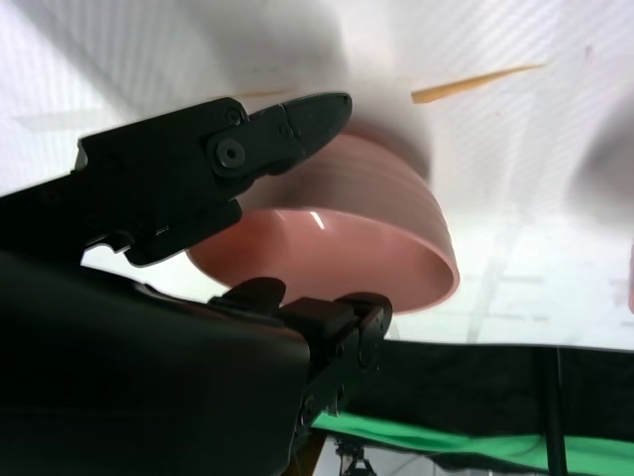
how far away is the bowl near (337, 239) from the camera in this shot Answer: 24.0 centimetres.
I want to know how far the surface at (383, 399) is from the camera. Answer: 71.2 centimetres.
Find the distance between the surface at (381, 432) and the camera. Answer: 70.8 centimetres.
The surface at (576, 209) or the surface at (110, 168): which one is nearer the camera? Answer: The surface at (110, 168).
